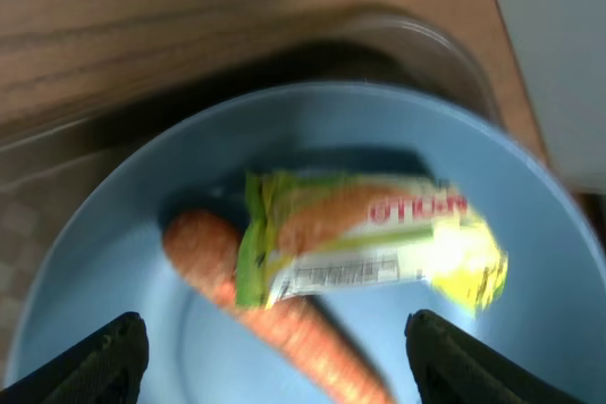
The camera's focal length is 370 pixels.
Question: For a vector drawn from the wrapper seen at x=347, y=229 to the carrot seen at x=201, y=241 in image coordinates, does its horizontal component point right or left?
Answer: Left

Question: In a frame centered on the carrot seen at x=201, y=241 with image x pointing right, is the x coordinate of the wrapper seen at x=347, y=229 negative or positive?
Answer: Positive

